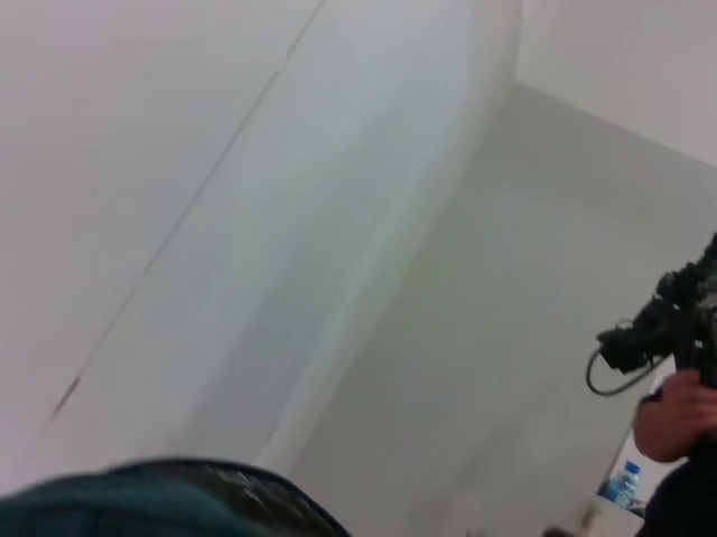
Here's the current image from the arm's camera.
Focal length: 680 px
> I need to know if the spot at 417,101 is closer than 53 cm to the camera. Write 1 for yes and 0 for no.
0
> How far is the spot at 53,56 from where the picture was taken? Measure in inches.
Somewhere near 17.9 in.
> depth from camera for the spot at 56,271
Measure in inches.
About 22.1 in.
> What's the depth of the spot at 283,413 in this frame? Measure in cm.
Roughly 132.5 cm.
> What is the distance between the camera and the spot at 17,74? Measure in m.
Its depth is about 0.438 m.
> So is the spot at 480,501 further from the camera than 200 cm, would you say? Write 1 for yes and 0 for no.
0
